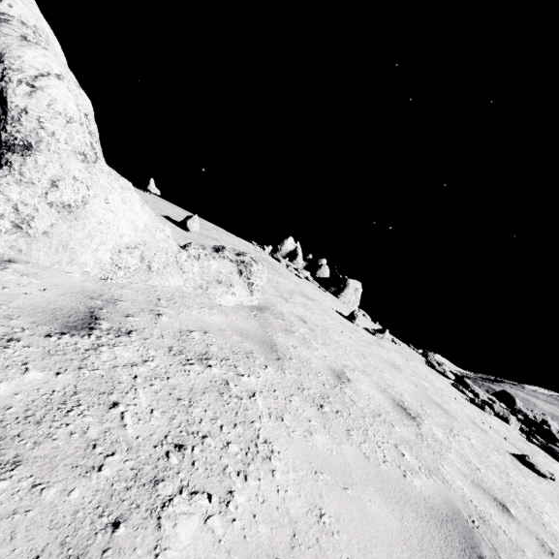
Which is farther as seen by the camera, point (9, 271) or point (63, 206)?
point (63, 206)

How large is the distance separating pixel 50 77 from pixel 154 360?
282 centimetres

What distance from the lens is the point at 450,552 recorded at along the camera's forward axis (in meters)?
1.87

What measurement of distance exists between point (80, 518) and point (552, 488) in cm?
656

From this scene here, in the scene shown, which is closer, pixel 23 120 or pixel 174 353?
pixel 174 353

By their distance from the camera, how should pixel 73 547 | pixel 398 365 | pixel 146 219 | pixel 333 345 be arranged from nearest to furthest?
pixel 73 547, pixel 146 219, pixel 333 345, pixel 398 365

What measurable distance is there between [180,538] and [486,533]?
8.17ft

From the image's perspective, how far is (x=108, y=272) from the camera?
3477mm

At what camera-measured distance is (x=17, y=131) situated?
2906 millimetres

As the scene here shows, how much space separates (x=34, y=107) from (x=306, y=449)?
3732 mm

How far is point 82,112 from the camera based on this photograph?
11.0 ft

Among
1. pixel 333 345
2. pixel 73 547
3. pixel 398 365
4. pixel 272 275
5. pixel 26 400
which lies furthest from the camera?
pixel 272 275

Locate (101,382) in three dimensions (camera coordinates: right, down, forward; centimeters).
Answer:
(-106, 62, 185)

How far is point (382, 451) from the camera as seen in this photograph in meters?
2.74

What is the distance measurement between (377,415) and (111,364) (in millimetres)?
2948

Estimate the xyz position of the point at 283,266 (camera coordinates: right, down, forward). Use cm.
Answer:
(26, -72, 1914)

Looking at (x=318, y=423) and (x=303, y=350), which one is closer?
(x=318, y=423)

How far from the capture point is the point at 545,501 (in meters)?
3.76

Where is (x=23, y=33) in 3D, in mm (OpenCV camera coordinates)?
(-2365, -2270, 3022)

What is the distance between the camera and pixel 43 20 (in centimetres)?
402

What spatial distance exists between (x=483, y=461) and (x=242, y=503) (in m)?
4.07

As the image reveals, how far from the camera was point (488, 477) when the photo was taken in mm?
3519

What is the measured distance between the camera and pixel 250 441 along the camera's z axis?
1960 mm
